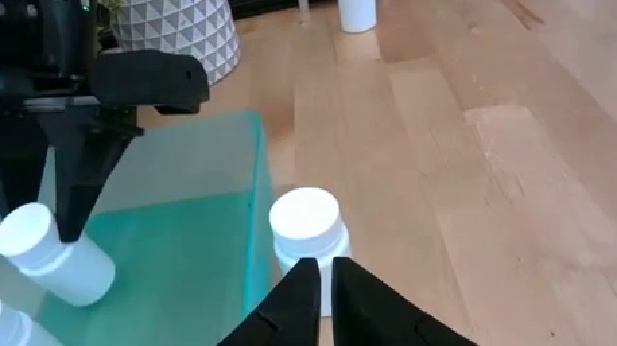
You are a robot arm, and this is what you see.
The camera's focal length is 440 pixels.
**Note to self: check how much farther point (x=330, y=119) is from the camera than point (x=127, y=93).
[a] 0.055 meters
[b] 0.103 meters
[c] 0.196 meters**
c

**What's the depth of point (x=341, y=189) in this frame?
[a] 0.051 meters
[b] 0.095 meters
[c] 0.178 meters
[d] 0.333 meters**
d

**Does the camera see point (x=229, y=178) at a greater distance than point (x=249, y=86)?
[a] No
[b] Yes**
a

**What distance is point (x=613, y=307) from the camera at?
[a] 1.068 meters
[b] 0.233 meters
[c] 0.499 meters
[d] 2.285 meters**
b

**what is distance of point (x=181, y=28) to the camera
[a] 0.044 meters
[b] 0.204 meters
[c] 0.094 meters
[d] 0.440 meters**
d

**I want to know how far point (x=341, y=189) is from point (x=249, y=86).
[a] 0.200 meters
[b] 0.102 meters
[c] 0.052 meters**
a

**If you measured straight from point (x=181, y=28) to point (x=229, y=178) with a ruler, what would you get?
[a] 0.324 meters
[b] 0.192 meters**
b

